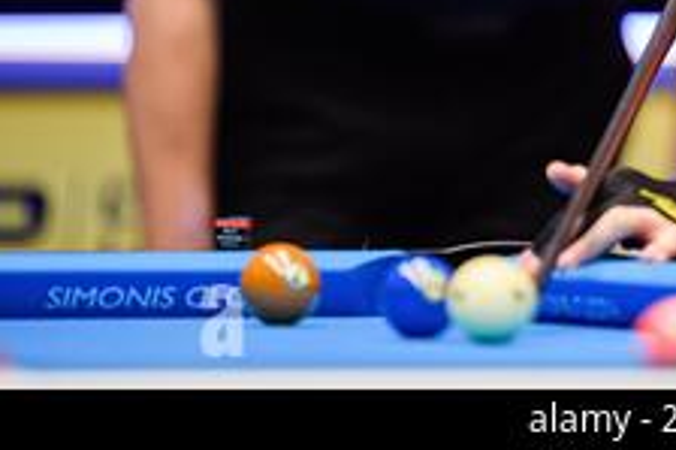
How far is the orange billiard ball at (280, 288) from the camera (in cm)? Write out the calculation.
Edges: (280, 243), (280, 324)
Actual size: about 8.5 cm
Size in pixels = 324 - 243 = 81 px
Focal length: about 5070 px
Depth = focal length * actual size / size in pixels = 5070 * 8.5 / 81 = 532.0 cm
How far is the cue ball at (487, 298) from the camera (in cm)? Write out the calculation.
Edges: (446, 298), (538, 298)
Actual size: about 8.8 cm
Size in pixels = 538 - 446 = 92 px
Depth = focal length * actual size / size in pixels = 5070 * 8.8 / 92 = 485.0 cm
